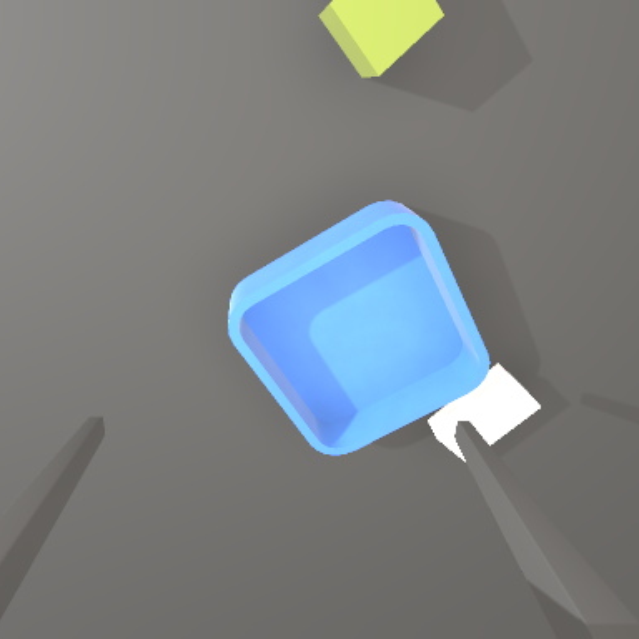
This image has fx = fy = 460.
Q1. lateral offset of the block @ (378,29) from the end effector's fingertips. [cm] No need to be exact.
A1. right: 4

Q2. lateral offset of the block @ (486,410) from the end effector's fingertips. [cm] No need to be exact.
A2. right: 14

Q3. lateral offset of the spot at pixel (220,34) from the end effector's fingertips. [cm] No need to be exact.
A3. left: 3

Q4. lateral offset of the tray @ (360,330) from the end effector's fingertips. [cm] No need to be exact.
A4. right: 5

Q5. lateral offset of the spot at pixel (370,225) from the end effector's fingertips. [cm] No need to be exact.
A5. right: 5

